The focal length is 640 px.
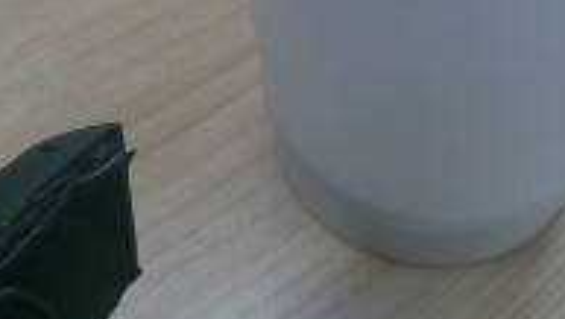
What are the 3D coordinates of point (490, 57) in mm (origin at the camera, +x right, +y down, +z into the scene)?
(29, -14, 87)

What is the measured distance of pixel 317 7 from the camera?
0.280 feet

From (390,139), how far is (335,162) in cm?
2.1

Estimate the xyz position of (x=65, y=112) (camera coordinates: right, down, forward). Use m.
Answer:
(-0.059, -0.013, 0.184)

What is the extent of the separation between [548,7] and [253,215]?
10.6cm

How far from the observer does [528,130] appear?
104mm

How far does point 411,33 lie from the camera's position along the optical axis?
8.5cm

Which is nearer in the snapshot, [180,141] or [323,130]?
[323,130]

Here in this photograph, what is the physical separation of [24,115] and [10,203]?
0.395ft

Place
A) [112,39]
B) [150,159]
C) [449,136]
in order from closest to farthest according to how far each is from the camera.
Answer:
[449,136] < [150,159] < [112,39]

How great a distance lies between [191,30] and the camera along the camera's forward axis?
194mm

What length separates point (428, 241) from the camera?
0.141 metres

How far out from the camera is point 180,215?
16.6 centimetres

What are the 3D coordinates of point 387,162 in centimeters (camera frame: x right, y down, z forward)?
(2.0, 0.0, 11.8)

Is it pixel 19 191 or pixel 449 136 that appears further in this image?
pixel 449 136

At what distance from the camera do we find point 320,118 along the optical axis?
0.389 feet

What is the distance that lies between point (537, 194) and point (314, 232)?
0.183 feet

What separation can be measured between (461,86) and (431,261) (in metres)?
0.068

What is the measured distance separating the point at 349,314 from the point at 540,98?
7.5 cm

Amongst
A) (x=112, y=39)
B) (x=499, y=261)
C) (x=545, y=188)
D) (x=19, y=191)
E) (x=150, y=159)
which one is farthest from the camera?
(x=112, y=39)

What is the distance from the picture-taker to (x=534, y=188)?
125mm

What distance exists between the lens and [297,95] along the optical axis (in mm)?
120

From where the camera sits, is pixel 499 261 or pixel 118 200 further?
pixel 499 261
